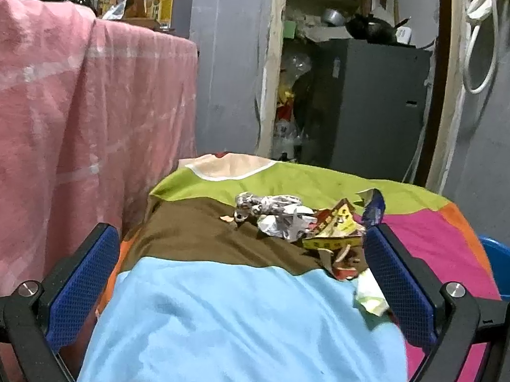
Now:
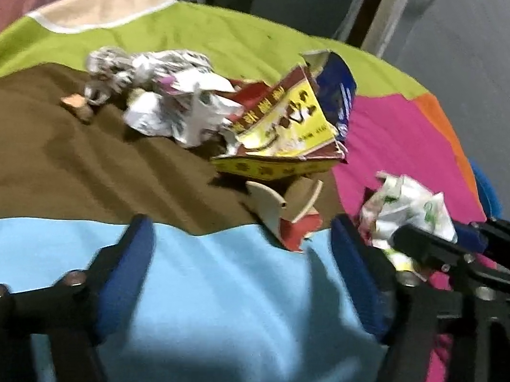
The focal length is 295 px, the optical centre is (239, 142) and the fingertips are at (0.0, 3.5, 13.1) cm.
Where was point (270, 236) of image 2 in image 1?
[329, 275]
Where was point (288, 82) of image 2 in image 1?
[338, 206]
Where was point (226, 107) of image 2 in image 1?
[309, 220]
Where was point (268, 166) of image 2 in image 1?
[328, 242]
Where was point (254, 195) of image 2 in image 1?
[321, 256]
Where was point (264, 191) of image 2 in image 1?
[325, 251]
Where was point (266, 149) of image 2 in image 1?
[327, 236]
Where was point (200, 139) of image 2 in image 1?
[297, 237]
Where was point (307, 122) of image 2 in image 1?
[345, 222]
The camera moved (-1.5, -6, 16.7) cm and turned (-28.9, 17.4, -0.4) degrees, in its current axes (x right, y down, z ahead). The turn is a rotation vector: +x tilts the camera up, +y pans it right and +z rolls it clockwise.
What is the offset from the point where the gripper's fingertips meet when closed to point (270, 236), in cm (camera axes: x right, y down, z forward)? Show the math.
Same point in image 1: (329, 275)
Lens distortion: too large to triangulate
Depth by eye: about 13.5 cm
Right of the camera: about 1.5 cm
Down from the camera: about 4.5 cm
From the fingertips = (right, down, depth) - fingertips = (1.5, 4.5, 13.5) - (0.0, 3.5, 13.1) = (1.5, 1.0, 0.4) cm
If I closed now, would that point be between the fingertips? maybe
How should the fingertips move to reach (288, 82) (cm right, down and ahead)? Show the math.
Same point in image 1: (338, 206)
Lens distortion: too large to triangulate
Depth by eye: about 14.9 cm
Right of the camera = (x - centre x) * depth / focal length = (288 - 239) * 14.9 / 295 = 2.5 cm
Down from the camera = (y - centre y) * depth / focal length = (82 - 142) * 14.9 / 295 = -3.0 cm
From the fingertips = (right, down, depth) - fingertips = (2.5, -3.0, 14.9) - (0.0, 3.5, 13.1) = (2.5, -6.5, 1.8) cm
If I closed now, would that point be between the fingertips? no
